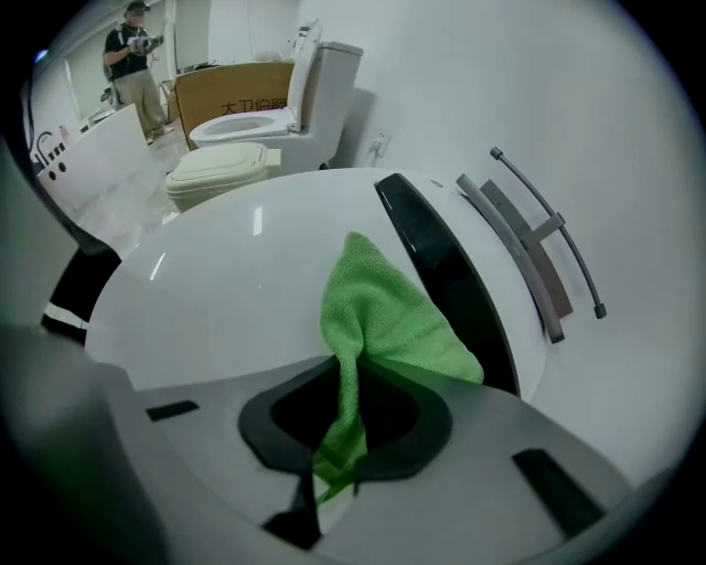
proximity winner the lid at (232, 288) vs the surface at (248, 177):
the lid at (232, 288)
depth of the cloth at (380, 321):
10.9 centimetres
distance from the surface at (319, 240) to the cloth at (380, 321):
9.6 centimetres
